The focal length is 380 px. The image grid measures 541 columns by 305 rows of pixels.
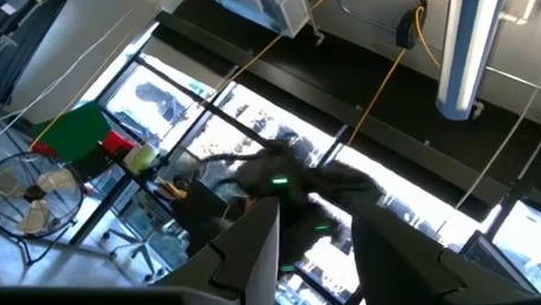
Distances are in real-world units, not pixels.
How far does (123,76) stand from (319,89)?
234.4cm

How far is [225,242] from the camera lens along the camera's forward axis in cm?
7.6

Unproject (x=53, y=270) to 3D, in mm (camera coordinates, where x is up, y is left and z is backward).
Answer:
(-762, 1407, -2475)

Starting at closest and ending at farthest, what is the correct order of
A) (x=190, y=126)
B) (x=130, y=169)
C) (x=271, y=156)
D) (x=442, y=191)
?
(x=271, y=156) → (x=130, y=169) → (x=442, y=191) → (x=190, y=126)

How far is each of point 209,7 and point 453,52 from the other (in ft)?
10.477

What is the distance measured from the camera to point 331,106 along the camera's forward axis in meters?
3.654

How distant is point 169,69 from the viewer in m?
4.384

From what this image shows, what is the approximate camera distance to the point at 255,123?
389.8cm

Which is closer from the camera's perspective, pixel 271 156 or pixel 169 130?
pixel 271 156

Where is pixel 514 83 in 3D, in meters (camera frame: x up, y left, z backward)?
(0.542, -1.932, -2.931)

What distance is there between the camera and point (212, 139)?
396.8cm

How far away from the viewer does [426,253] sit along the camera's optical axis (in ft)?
0.232

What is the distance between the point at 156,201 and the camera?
2501mm

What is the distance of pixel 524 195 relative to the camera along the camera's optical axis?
2.966 m

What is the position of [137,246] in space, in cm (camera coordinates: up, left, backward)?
(-89.6, 126.2, -363.0)

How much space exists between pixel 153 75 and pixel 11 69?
1.379 m

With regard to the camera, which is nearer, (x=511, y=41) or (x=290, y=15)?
(x=511, y=41)

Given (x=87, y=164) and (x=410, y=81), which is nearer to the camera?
(x=87, y=164)

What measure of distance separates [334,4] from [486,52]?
73.42 inches

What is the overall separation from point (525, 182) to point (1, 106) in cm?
474.1

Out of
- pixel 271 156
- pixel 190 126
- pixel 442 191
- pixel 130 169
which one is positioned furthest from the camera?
pixel 190 126

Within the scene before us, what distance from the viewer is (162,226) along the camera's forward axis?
11.822ft

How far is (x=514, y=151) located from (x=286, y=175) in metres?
3.389
